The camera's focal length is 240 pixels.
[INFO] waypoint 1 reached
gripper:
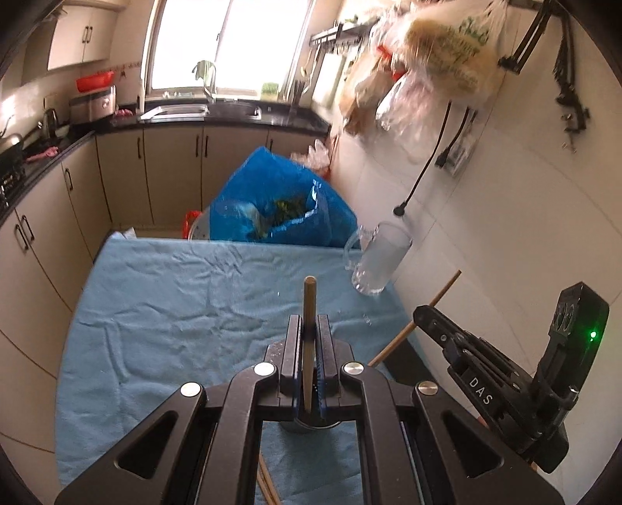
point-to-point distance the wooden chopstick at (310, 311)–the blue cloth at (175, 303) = 36 cm
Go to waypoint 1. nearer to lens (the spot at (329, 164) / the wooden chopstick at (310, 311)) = the wooden chopstick at (310, 311)
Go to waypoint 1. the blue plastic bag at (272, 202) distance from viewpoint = 78 cm
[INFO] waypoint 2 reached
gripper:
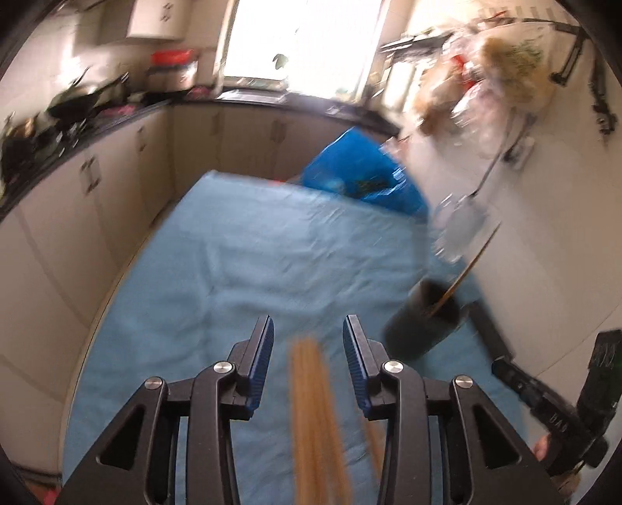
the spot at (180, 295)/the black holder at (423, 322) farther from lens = the spot at (180, 295)
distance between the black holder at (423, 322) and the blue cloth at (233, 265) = 28 cm
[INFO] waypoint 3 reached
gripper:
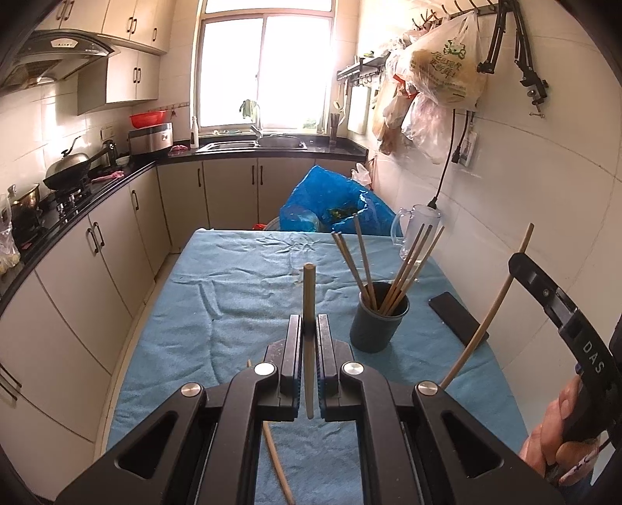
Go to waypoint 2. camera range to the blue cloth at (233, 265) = 36 cm
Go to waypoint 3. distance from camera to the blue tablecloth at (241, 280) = 51 cm
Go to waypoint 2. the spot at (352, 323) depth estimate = 11 cm
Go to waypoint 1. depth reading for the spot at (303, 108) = 151 cm
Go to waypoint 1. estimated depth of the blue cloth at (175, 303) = 38 cm
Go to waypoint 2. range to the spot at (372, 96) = 145 cm
